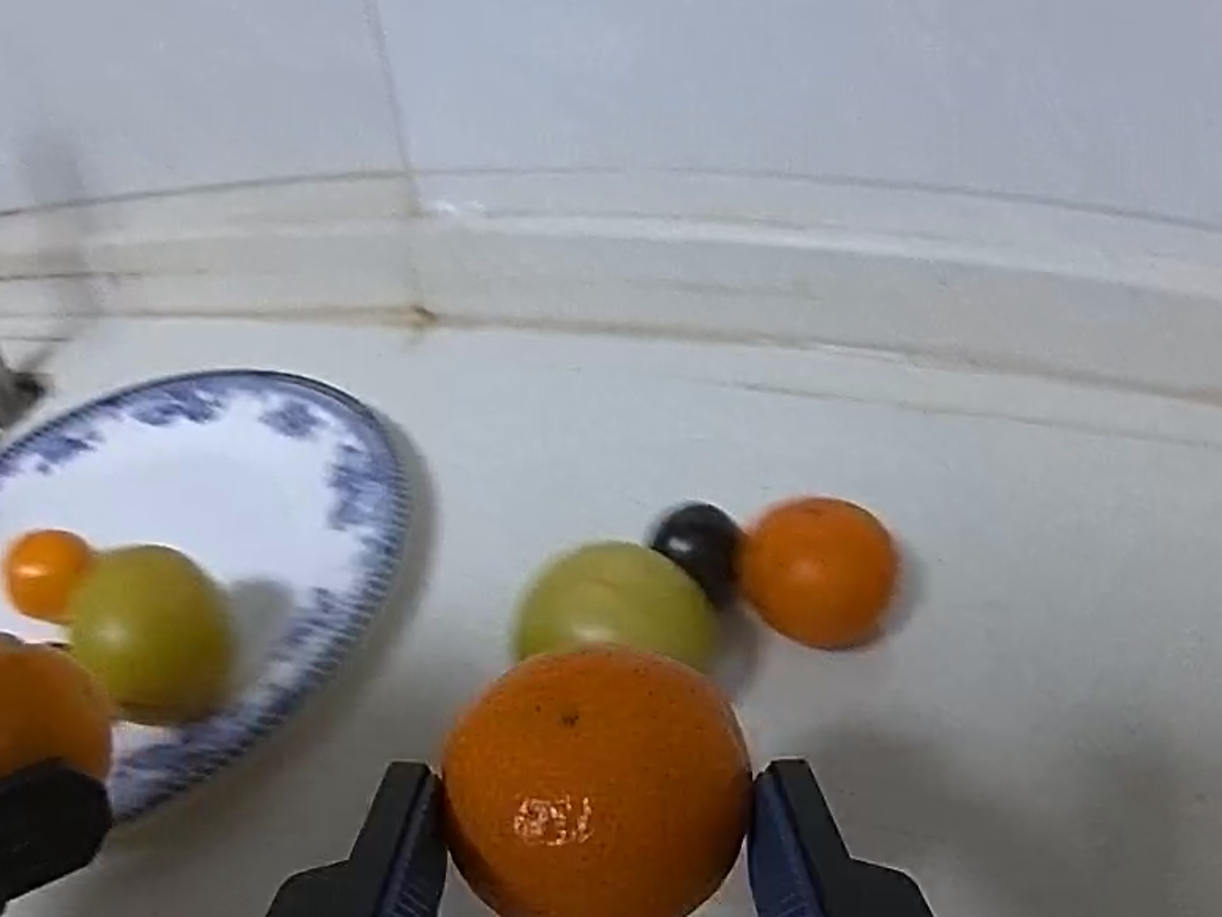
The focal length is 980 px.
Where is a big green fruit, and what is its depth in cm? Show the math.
Pixel: (629, 596)
Opposite edges: (524, 597), (712, 608)
Size in the image = sqrt((712 - 524)**2 + (608 - 597)**2) = 188 px
True size ~ 4.4 cm
Depth = focal length * true size / size in the image = 980 * 4.4 / 188 = 22.9 cm
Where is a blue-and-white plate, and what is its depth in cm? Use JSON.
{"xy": [269, 475], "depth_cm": 33.2}
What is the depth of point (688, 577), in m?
0.232
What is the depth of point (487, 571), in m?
0.291
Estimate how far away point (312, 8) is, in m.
0.337
